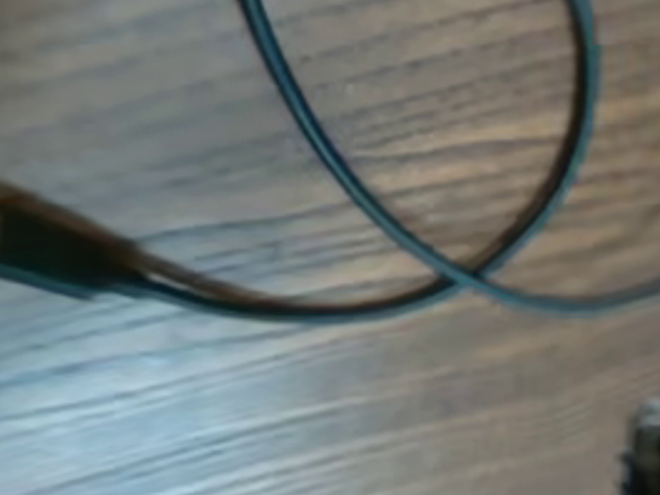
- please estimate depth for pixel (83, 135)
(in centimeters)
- 16.9 centimetres
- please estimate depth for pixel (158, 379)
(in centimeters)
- 20.2 centimetres
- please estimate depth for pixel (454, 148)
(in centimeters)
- 20.4 centimetres
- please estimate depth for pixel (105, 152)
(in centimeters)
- 17.2 centimetres
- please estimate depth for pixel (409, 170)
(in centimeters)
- 20.2 centimetres
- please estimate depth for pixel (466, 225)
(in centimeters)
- 21.5 centimetres
